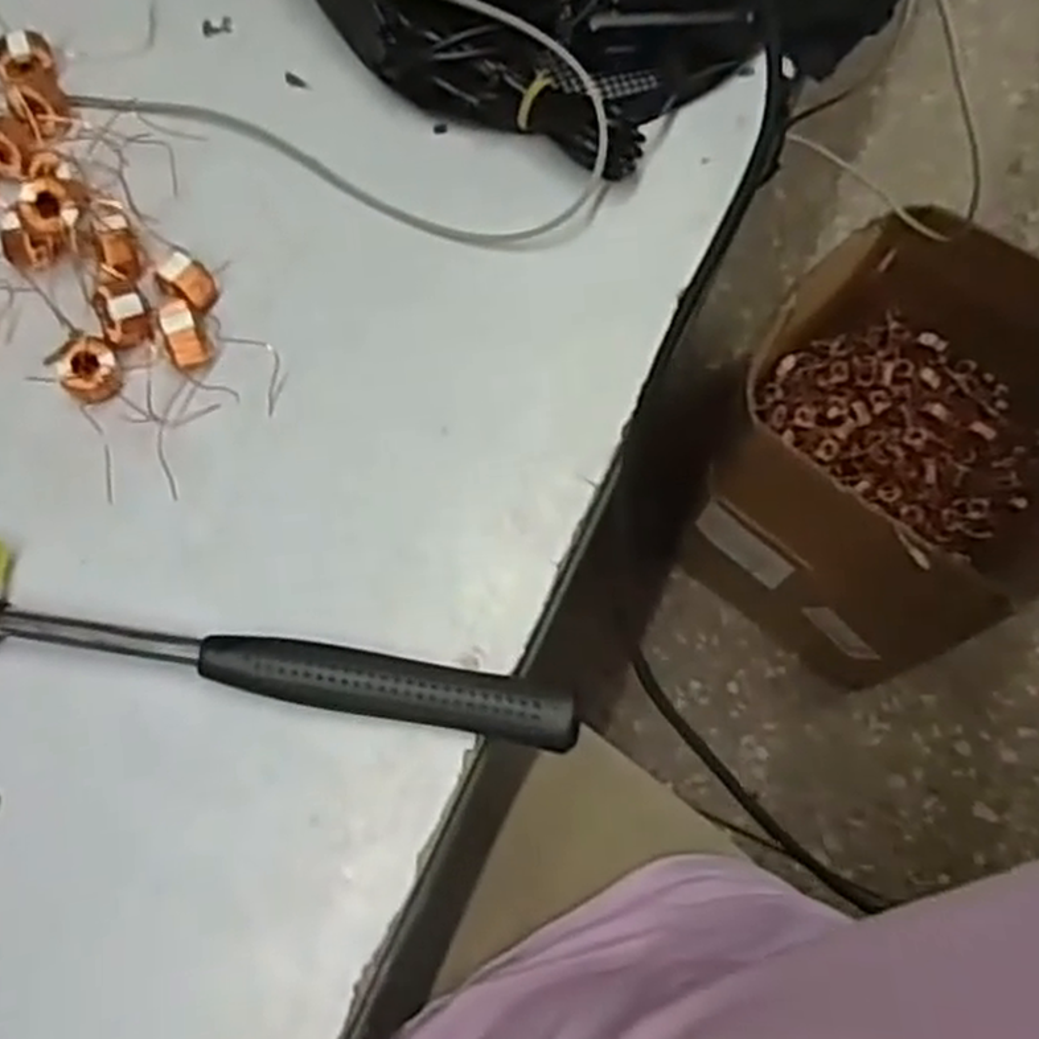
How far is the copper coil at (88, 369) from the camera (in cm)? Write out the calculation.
Opposite edges: (55, 368), (122, 369)
Physical size ≈ 2.7 cm
Apparent size = √((122 − 55)² + (369 − 368)²) = 67 px
Focal length ≈ 1020 px
Depth = focal length × physical size ÷ apparent size = 1020 × 2.7 ÷ 67 = 41.1 cm
